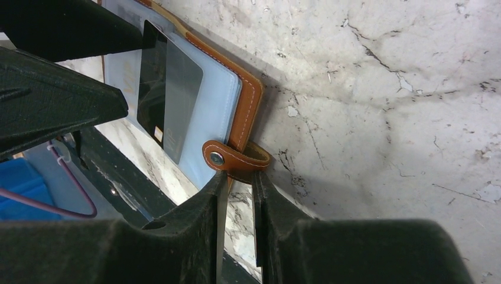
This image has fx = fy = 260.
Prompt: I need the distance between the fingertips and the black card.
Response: approximately 7.4 centimeters

